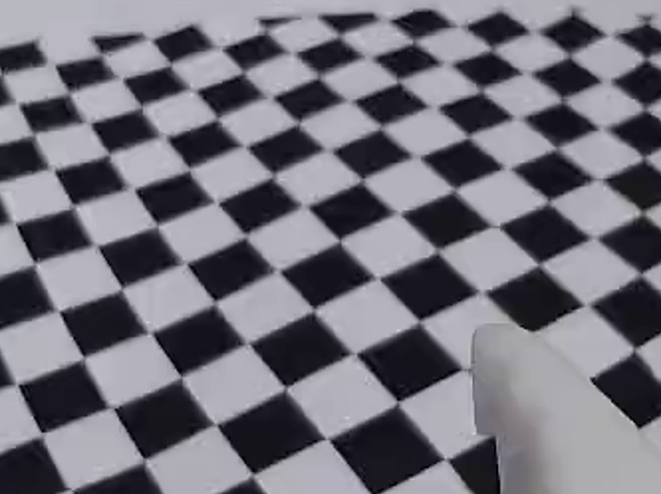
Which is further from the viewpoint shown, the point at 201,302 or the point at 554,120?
the point at 554,120

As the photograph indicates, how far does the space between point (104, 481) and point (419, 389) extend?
82 mm

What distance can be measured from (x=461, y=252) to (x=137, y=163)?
0.114 metres

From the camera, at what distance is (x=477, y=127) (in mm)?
354

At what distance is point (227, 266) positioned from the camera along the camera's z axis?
1.025 ft

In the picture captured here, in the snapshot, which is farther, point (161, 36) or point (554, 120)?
point (161, 36)

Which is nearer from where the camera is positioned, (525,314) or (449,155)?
(525,314)

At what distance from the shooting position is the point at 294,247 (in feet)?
1.039

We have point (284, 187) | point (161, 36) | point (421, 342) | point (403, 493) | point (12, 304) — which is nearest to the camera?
point (403, 493)

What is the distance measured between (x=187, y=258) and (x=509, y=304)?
94 millimetres

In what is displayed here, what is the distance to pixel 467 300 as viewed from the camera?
0.293 meters

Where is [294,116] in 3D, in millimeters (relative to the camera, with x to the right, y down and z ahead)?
(-12, -44, 366)

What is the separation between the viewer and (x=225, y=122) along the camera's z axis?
14.50 inches

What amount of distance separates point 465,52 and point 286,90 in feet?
0.219

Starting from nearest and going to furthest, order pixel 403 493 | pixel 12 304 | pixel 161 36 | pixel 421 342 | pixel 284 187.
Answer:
pixel 403 493
pixel 421 342
pixel 12 304
pixel 284 187
pixel 161 36

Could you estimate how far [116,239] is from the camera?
32.6 centimetres

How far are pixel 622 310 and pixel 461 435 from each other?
0.201ft

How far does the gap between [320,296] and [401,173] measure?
5.8cm

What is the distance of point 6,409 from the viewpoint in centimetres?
27.6

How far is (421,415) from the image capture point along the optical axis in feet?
0.868

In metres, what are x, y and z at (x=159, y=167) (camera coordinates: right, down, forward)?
(-0.055, -0.025, 0.351)

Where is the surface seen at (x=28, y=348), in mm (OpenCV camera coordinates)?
(-84, 29, 292)

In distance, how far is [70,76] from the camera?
0.396 metres
